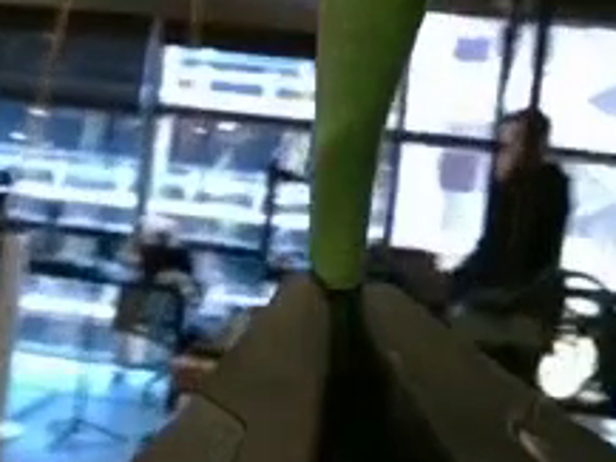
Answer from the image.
I need the actual distance from the spot at pixel [106, 174] to the spot at pixel [55, 7], not the on-screen one. Measure in cm. Reply in plain English.
It's about 90.8 cm.

I need the actual distance from the spot at pixel [41, 341] to the spot at pixel [484, 457], not the on-screen one. Measure in cm. Reply in plain English.
It's about 420.8 cm.

I need the actual distance from the spot at pixel [481, 420] to the spot at pixel [489, 386], not the on-screen one. Measure in cm. Reply in plain English.
It's about 0.6 cm.

Okay, the spot at pixel [106, 174] versus the spot at pixel [481, 420]: which one's closer to the camera? Reply in plain English.
That would be the spot at pixel [481, 420].

Is the spot at pixel [333, 284] farther from the camera than the spot at pixel [55, 7], or is it the other way around? Reply in plain English.
The more distant is the spot at pixel [55, 7].

is the spot at pixel [489, 386] nearer to camera compared to the spot at pixel [41, 341]
yep

Could you check if the spot at pixel [484, 457] is closer to the camera than 3 cm?
nope

